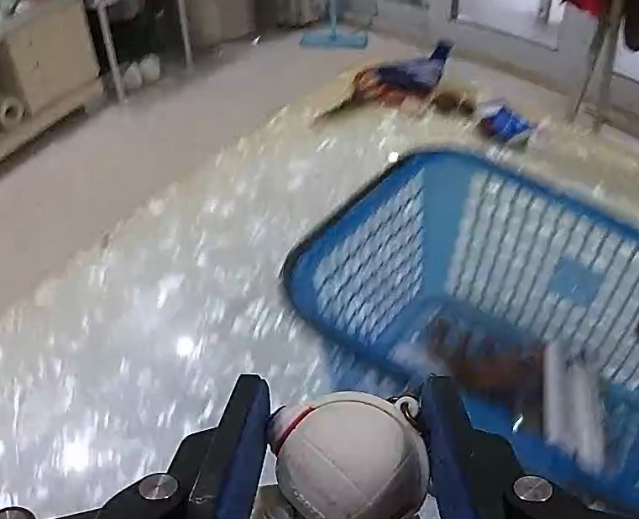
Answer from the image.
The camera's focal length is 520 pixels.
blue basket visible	Yes
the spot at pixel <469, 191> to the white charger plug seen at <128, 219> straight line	Not in the image
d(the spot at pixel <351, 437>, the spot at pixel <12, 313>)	0.450 meters
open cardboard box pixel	Not found
